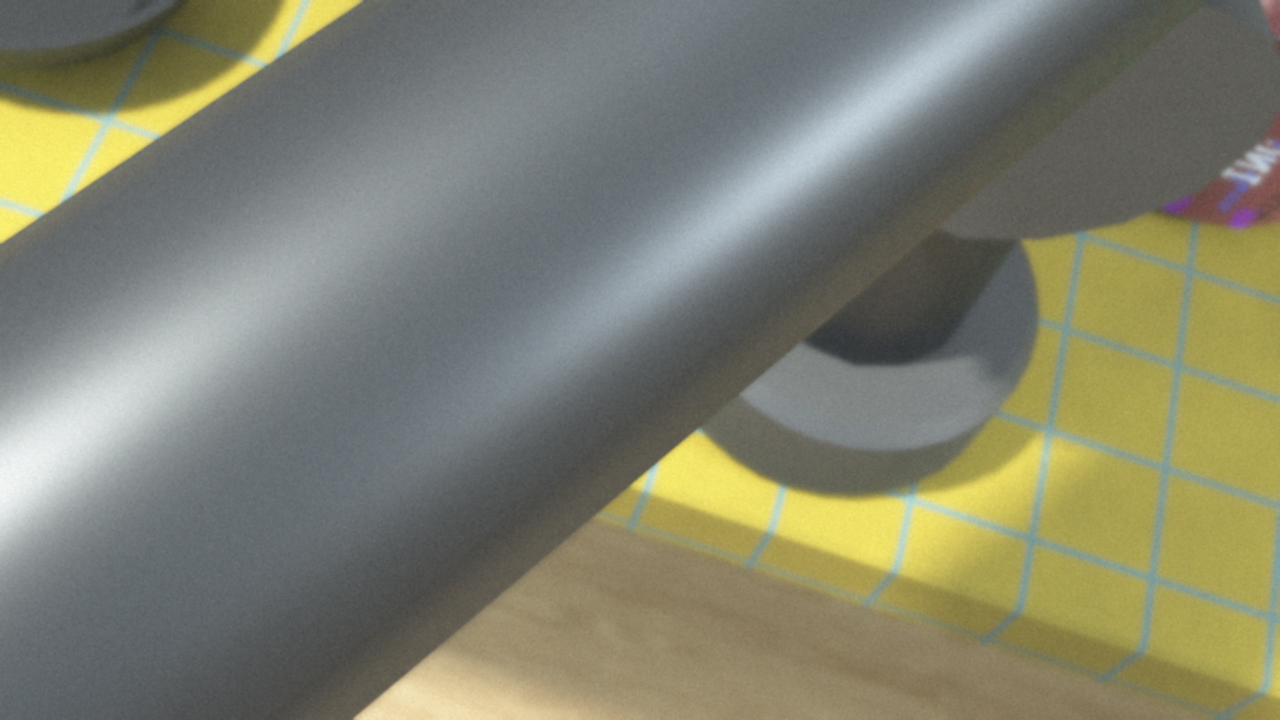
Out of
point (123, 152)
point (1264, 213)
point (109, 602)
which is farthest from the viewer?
point (1264, 213)

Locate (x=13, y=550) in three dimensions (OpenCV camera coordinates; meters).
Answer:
(-0.047, 0.014, 0.124)

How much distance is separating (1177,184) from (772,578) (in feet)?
2.58

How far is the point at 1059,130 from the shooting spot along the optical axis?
0.28m

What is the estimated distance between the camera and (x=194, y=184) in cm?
14.0

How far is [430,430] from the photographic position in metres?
0.14

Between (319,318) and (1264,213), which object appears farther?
(1264,213)

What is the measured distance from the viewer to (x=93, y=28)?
0.43 m

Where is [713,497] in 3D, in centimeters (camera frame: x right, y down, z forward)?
(1.8, 3.4, 40.4)

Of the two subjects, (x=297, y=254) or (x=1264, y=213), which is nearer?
(x=297, y=254)

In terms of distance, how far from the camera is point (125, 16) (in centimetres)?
43.5

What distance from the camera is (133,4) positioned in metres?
0.44

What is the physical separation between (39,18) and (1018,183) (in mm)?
266

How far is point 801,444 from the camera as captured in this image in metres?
0.39

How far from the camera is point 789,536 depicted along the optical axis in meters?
0.40

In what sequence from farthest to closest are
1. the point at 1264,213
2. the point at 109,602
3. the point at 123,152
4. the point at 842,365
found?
1. the point at 1264,213
2. the point at 123,152
3. the point at 842,365
4. the point at 109,602

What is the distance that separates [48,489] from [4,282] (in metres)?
0.02

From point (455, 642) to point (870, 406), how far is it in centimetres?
67.4

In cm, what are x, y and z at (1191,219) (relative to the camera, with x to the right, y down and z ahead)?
(15.3, -3.9, 46.0)

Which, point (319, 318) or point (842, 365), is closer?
point (319, 318)

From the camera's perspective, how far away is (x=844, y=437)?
38.1 cm

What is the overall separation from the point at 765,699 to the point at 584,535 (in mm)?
154

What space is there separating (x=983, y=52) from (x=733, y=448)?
0.25m
